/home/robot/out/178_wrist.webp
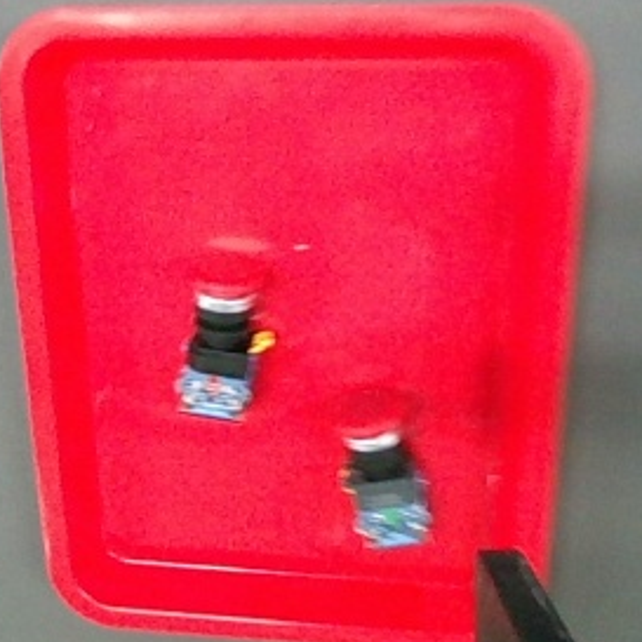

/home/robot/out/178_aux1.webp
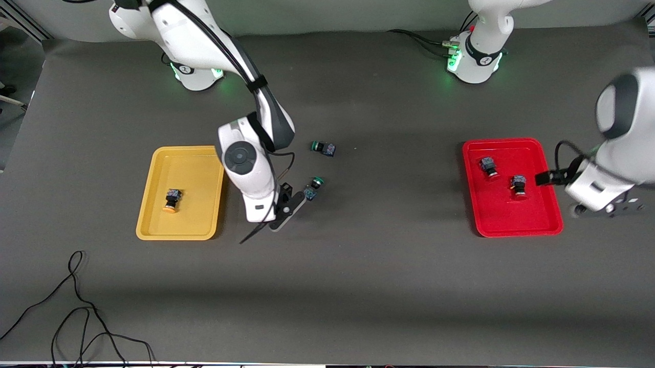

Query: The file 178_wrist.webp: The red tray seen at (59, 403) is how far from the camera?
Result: 19 inches.
